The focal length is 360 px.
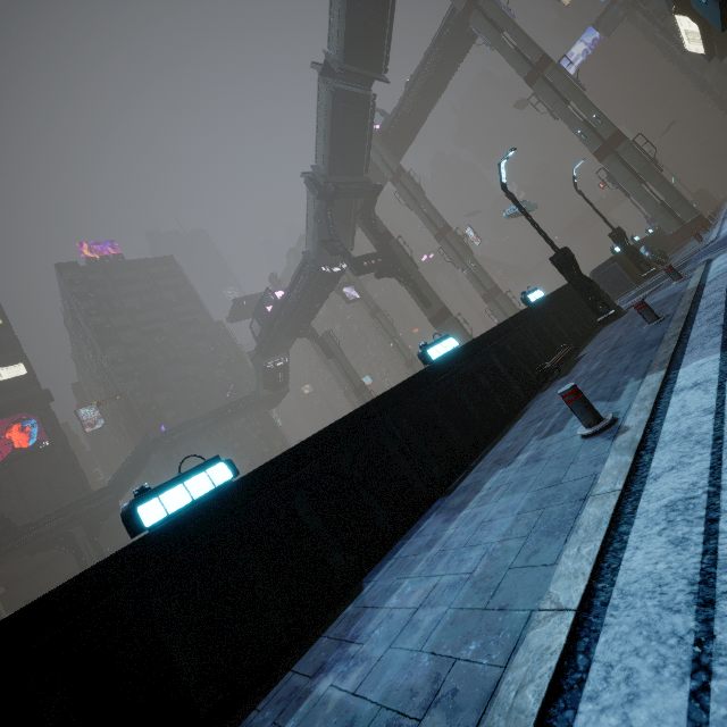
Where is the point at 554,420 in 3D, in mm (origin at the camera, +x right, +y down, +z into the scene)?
(3122, 936, 5930)

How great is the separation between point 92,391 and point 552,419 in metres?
89.9

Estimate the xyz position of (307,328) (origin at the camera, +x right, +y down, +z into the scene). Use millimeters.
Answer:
(-6787, -4182, 43875)

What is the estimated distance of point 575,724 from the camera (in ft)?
5.23

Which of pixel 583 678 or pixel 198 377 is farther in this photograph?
pixel 198 377

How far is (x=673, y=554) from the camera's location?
2.04m

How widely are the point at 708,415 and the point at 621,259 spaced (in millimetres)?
20341

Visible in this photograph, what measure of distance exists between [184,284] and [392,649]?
7411cm

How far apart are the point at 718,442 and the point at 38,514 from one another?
197 ft

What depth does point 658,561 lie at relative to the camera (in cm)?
207

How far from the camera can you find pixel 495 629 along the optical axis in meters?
2.39

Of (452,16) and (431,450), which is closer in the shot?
(431,450)

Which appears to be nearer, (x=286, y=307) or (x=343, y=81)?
(x=343, y=81)

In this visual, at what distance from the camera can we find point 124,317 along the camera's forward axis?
193 feet

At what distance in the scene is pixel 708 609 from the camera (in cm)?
165

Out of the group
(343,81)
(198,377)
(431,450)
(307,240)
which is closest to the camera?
(431,450)

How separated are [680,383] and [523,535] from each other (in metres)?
2.77

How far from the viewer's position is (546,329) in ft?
36.1

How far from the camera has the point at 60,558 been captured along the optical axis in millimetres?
42125

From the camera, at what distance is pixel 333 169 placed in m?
29.4

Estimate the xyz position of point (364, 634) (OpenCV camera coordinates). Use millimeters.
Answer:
(5, 2565, 3441)

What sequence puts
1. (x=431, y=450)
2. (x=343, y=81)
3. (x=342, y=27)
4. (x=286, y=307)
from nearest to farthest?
1. (x=431, y=450)
2. (x=342, y=27)
3. (x=343, y=81)
4. (x=286, y=307)

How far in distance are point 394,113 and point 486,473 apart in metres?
47.3
